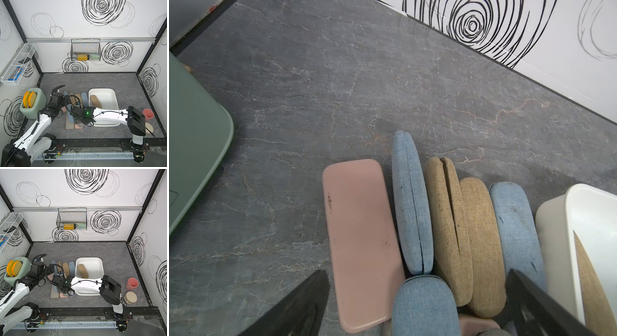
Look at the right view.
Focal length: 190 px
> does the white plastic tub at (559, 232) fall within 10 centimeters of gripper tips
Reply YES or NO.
NO
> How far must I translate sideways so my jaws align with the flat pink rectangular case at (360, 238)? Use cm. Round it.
Left 6 centimeters
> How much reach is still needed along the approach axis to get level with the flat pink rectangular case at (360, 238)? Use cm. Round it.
9 centimeters
